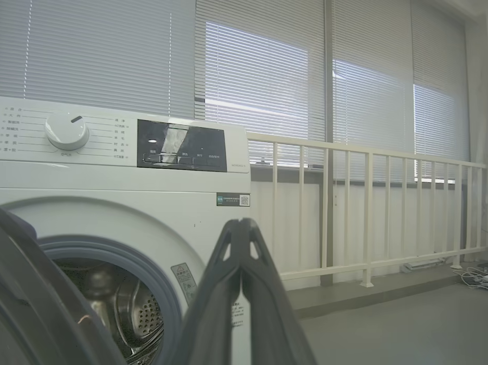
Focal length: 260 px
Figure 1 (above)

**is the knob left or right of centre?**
Left

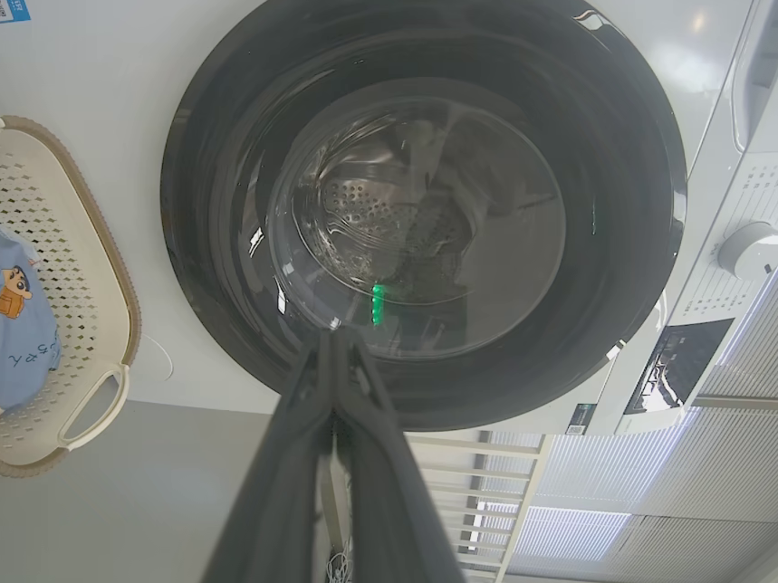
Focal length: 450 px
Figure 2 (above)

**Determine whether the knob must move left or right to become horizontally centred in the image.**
Left

